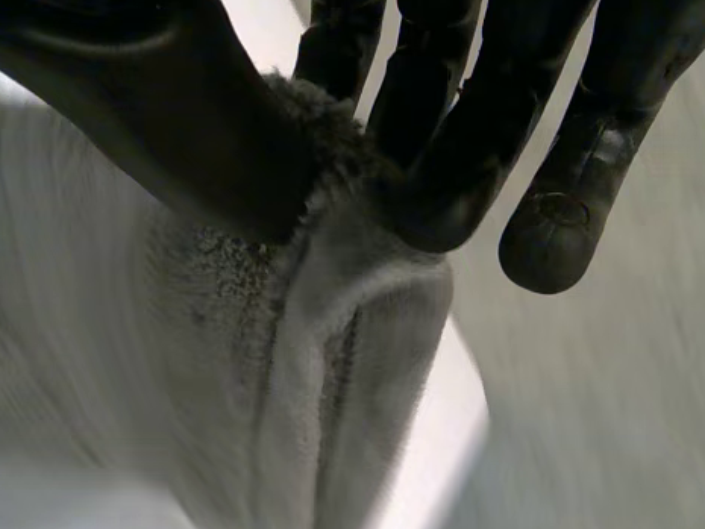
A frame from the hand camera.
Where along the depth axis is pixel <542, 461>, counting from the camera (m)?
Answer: 0.698 meters
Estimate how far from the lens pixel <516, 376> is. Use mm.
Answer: 679 millimeters
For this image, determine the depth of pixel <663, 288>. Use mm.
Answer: 580 millimeters
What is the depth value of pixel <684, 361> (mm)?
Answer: 596 millimeters
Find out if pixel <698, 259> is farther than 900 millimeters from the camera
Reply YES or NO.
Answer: NO
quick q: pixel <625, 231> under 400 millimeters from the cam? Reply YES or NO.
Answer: NO
